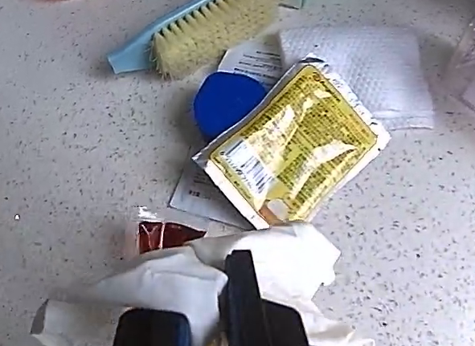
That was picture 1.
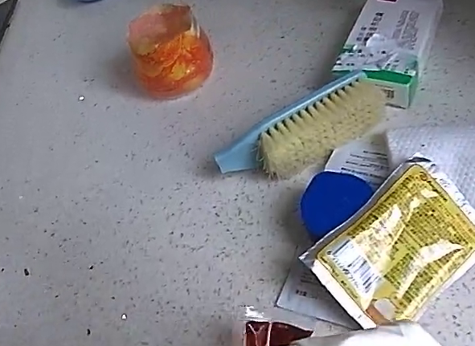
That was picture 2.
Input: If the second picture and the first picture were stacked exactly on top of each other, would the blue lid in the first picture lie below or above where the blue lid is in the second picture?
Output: above
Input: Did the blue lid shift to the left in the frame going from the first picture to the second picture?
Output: no
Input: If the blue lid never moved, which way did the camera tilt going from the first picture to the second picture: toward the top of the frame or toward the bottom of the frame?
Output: toward the top of the frame
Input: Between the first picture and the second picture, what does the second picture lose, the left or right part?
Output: right
